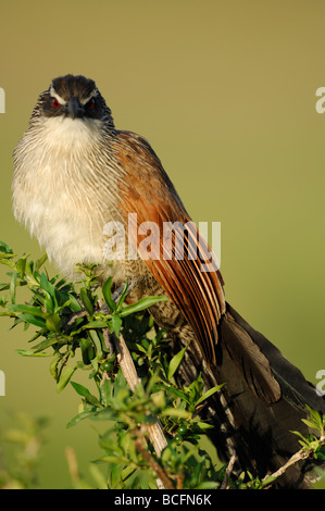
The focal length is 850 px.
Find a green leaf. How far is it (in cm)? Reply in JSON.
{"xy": [141, 306], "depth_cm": 51.5}
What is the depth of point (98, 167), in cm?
67.5
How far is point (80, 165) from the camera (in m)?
0.671
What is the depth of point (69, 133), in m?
0.670
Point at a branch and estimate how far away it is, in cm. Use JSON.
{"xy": [132, 384], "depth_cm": 50.2}
